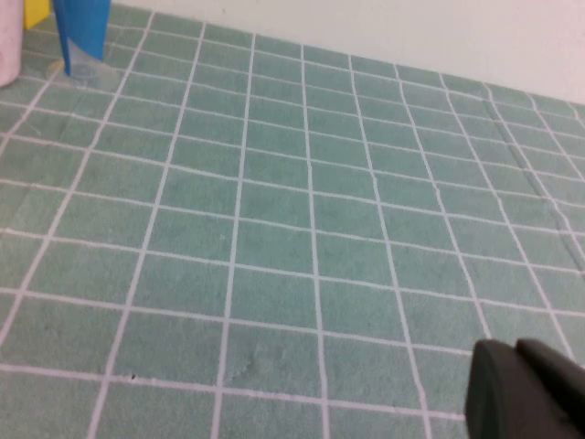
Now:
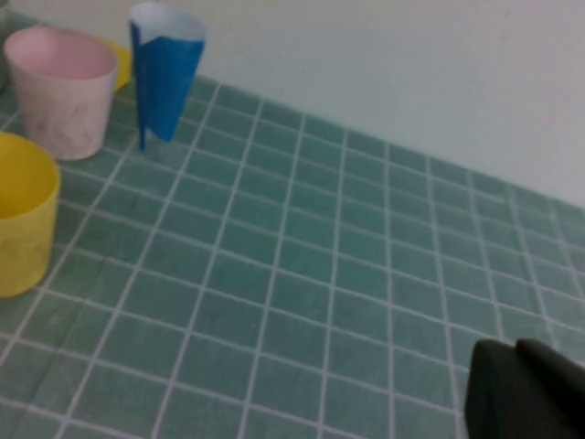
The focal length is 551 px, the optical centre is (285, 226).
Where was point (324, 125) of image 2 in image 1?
[278, 44]
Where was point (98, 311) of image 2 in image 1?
[24, 238]
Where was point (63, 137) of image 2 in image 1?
out of view
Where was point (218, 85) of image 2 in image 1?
[153, 12]
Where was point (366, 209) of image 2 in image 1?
[337, 117]
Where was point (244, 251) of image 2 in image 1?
[201, 166]
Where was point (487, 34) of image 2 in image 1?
out of view
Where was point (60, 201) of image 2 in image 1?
out of view
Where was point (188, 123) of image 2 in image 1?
[123, 48]
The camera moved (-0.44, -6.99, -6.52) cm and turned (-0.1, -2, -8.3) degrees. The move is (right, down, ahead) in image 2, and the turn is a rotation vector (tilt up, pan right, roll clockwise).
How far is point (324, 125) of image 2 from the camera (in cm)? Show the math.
Match in image 1: (278, 44)
Lens distortion: small
With the camera's turn undone = (278, 44) rotated by (0.1, 2, 8.3) degrees = (324, 45)
Shift in y = 45 − 125 = -80 px
Pixels from centre = 45 − 226 = -181 px
Depth = (focal length × move down − pixels from centre × move ahead) / shift = (551 × (-6.99) − (-181) × (-6.52)) / (-80) = (-3851.49 − 1180.12) / (-80) = -5031.61 / (-80) = 62.9 cm
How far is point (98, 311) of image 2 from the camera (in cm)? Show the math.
Match in image 1: (24, 238)
Lens distortion: small
With the camera's turn undone = (24, 238) rotated by (0.1, 2, 8.3) degrees = (48, 201)
Shift in y = 201 − 311 = -110 px
Pixels from centre = 201 − 226 = -25 px
Depth = (focal length × move down − pixels from centre × move ahead) / shift = (551 × (-6.99) − (-25) × (-6.52)) / (-110) = (-3851.49 − 163) / (-110) = -4014.49 / (-110) = 36.5 cm
